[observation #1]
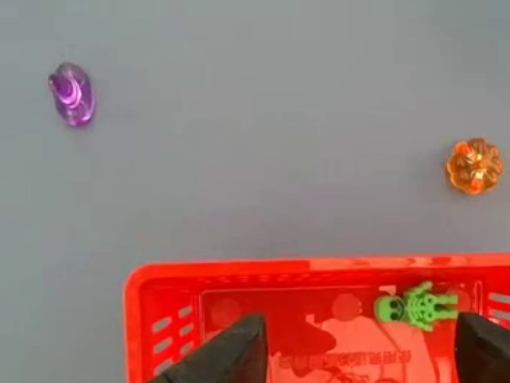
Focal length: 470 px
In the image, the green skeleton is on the right.
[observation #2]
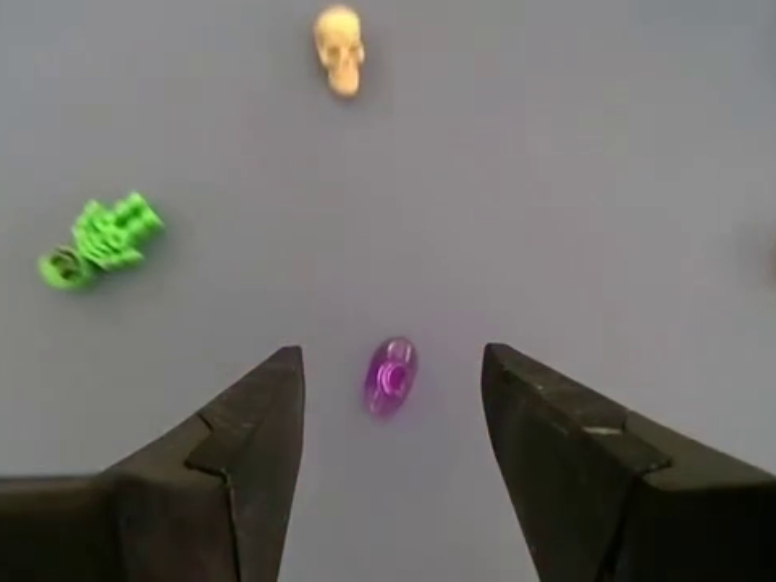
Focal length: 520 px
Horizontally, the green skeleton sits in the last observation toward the left.
